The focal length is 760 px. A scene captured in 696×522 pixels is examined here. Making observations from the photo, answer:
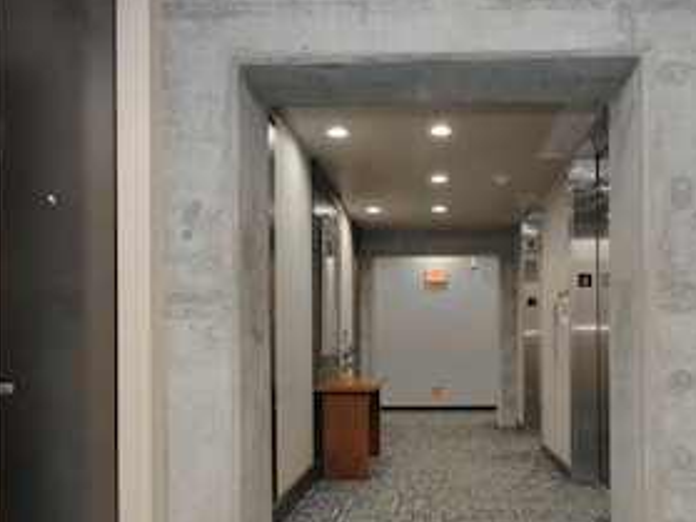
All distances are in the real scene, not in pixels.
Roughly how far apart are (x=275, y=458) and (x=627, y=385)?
2299 mm

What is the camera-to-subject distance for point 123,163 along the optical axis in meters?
3.23

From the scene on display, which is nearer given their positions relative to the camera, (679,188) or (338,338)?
(679,188)

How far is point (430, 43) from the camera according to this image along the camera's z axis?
332 centimetres

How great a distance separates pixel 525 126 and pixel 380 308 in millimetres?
7561

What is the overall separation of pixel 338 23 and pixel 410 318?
9.92 metres

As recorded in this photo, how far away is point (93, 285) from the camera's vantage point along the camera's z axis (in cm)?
298

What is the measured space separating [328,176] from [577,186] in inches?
95.6

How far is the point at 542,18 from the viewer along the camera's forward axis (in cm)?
328

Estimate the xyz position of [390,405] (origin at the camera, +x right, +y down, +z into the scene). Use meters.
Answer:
(0.77, 2.51, 12.84)

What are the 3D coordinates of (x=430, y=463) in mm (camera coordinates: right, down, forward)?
(814, 1965, 7138)

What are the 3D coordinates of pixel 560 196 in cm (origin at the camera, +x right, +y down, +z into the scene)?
(212, -62, 744)

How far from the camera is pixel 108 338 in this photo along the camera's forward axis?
3.08 meters

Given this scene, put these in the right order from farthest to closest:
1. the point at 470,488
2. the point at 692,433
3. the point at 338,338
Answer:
the point at 338,338 > the point at 470,488 > the point at 692,433

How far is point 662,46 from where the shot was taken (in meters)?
3.18

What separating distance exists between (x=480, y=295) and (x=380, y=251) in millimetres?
2589

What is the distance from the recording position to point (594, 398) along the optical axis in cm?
597

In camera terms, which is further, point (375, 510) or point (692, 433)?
point (375, 510)

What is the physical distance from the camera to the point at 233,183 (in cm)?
336

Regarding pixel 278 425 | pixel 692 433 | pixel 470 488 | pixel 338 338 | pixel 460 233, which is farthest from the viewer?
pixel 460 233

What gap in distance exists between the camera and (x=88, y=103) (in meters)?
3.03

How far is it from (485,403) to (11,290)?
1110cm
